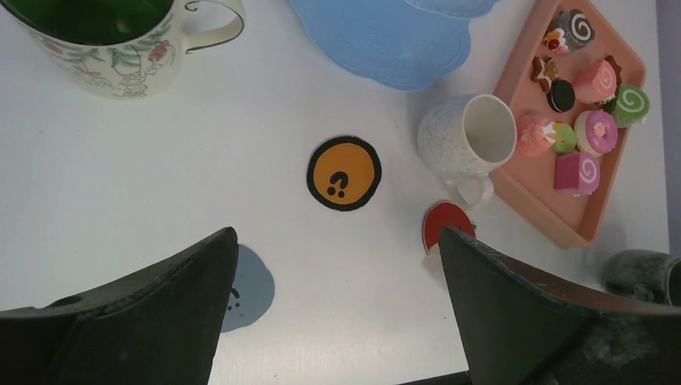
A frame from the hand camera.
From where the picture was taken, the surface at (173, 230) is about 0.314m away.
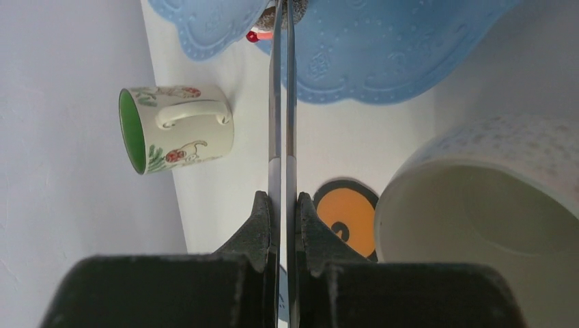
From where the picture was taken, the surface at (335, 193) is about 0.265m away.
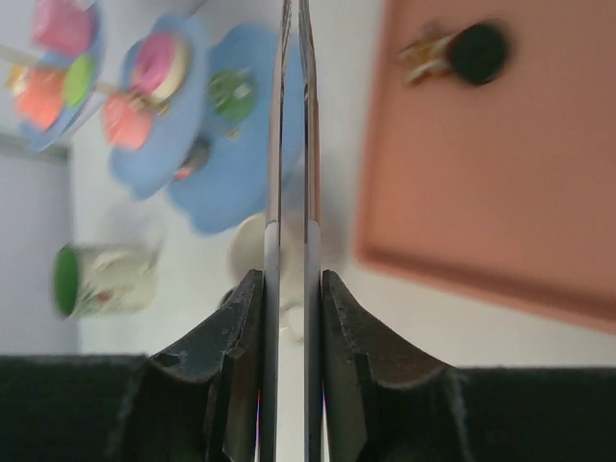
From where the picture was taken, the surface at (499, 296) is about 0.286m away.
